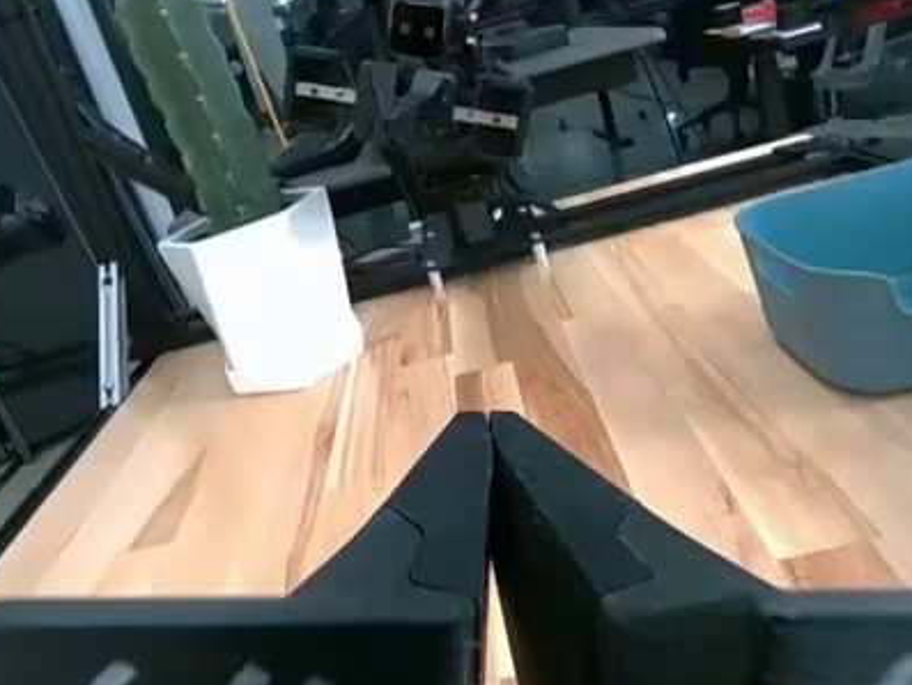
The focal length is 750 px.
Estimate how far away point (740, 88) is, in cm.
364.2
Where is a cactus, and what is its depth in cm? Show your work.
Pixel: (175, 49)
Opposite edges: (154, 100), (229, 65)
Size in pixels = √((229 − 154)² + (100 − 65)²) = 83 px
Real size ≈ 6.5 cm
Depth = focal length × real size ÷ size in pixels = 750 × 6.5 ÷ 83 = 58.7 cm
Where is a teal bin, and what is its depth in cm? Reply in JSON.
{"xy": [876, 244], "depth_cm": 48.1}
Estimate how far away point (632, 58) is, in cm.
106.4
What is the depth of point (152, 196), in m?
0.75
